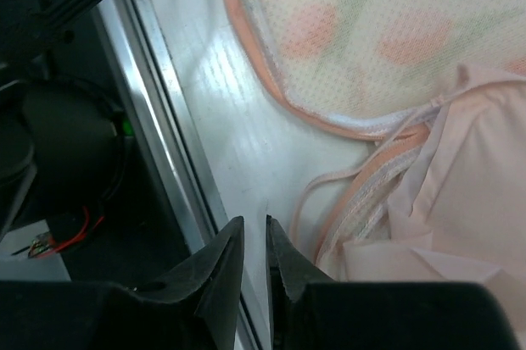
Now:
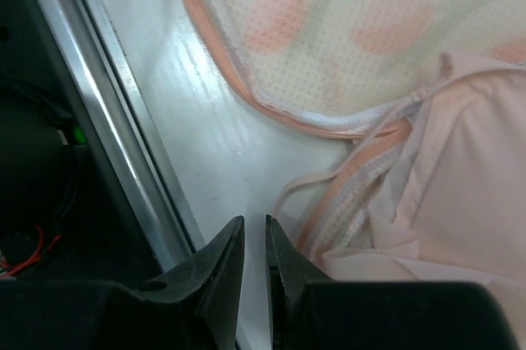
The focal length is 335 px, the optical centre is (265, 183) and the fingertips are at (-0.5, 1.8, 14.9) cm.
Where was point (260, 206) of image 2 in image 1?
[286, 199]
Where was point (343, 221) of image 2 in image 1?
[363, 215]
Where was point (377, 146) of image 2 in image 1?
[397, 147]
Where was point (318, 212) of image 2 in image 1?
[340, 205]
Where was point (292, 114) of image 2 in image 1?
[320, 116]
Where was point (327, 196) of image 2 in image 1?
[349, 191]
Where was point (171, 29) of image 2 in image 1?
[214, 36]
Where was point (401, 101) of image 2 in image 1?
[421, 107]
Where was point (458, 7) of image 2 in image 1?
[476, 24]
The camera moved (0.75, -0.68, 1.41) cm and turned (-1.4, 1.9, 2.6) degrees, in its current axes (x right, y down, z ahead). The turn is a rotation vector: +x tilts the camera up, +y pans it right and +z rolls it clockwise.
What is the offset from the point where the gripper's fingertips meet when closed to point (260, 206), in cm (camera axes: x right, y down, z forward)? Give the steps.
Same point in image 1: (286, 199)
Lens distortion: small
Without the rotation = (286, 199) rotated by (1.4, -1.9, -2.6) degrees = (275, 190)
Shift in y = 190 - 206 = -16 px
Pixels from centre = 190 - 183 = 7 px
Depth = (focal length · move down - pixels from centre · move ahead) / shift = (335 · (-0.68) - 7 · 1.41) / (-16) = (-227.8 - 9.87) / (-16) = -237.67 / (-16) = 14.9 cm
Right of the camera = (x - centre x) · depth / focal length = (260 - 265) · 14.9 / 335 = -0.2 cm
Down from the camera = (y - centre y) · depth / focal length = (206 - 183) · 14.9 / 335 = 1.0 cm
Offset = (right, down, depth) - fingertips = (-0.2, 1.0, 14.9) - (-0.5, 1.8, 14.9) = (0.3, -0.8, 0.0) cm
Between the fingers? maybe
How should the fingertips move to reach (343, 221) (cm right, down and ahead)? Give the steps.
Same point in image 1: (363, 215)
Lens distortion: small
Without the rotation = (363, 215) rotated by (1.4, -1.9, -2.6) degrees = (352, 202)
Shift in y = 202 - 221 = -19 px
Pixels from centre = 202 - 183 = 19 px
Depth = (focal length · move down - pixels from centre · move ahead) / shift = (335 · (-0.68) - 19 · 1.41) / (-19) = (-227.8 - 26.79) / (-19) = -254.59 / (-19) = 13.4 cm
Right of the camera = (x - centre x) · depth / focal length = (343 - 265) · 13.4 / 335 = 3.1 cm
Down from the camera = (y - centre y) · depth / focal length = (221 - 183) · 13.4 / 335 = 1.5 cm
Offset = (right, down, depth) - fingertips = (3.1, 1.5, 13.4) - (-0.5, 1.8, 14.9) = (3.6, -0.3, -1.5) cm
Between the fingers? maybe
